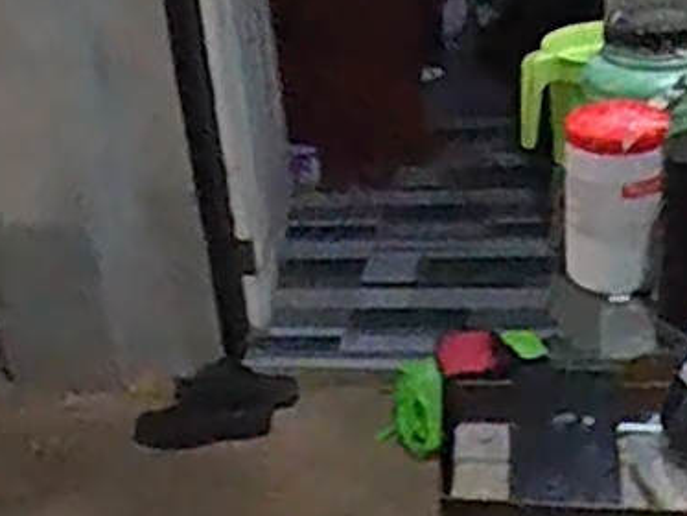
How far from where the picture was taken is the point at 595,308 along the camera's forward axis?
45.30 inches

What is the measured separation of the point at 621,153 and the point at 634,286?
0.140 m

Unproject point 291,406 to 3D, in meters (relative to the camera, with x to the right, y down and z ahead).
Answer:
(-0.134, 0.386, 2.926)

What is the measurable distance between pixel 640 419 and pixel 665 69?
1.435 ft

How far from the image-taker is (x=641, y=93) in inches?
48.44

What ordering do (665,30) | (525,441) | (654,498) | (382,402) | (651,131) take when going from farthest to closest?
(382,402) > (665,30) > (651,131) > (525,441) > (654,498)

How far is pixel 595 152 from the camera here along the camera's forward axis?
1.103 meters

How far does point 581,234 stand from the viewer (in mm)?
1156

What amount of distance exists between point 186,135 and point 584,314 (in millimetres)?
1930

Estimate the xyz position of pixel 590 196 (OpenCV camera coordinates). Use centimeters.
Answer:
(24.7, -6.2, 114.0)

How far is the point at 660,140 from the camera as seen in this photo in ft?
3.666

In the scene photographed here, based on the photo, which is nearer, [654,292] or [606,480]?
[606,480]

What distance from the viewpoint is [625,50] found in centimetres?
123.1

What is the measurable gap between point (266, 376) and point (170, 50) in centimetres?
88.8

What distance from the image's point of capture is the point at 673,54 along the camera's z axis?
1.207 metres

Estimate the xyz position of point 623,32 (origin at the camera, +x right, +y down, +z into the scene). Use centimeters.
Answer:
(30.3, -24.4, 123.2)

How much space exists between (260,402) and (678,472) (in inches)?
84.41

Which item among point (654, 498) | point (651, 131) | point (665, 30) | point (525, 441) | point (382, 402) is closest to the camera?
point (654, 498)

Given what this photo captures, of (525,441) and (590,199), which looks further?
(590,199)

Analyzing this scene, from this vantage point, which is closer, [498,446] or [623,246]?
[498,446]

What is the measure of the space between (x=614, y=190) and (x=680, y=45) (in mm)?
199

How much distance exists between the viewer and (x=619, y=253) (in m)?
1.148

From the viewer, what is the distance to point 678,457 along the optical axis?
0.903 m
